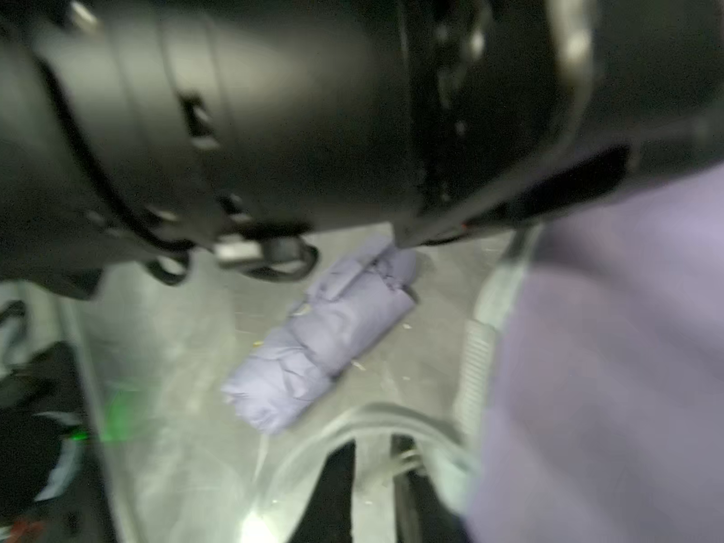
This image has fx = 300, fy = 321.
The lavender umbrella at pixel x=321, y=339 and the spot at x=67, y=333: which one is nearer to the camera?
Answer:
The lavender umbrella at pixel x=321, y=339, it seems.
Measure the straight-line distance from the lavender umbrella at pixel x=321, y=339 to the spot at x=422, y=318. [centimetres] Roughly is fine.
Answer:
It's about 9 cm.
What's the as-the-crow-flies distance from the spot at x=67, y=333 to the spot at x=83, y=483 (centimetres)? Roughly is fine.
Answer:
14 cm or so.
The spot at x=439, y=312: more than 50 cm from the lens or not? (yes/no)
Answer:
No.
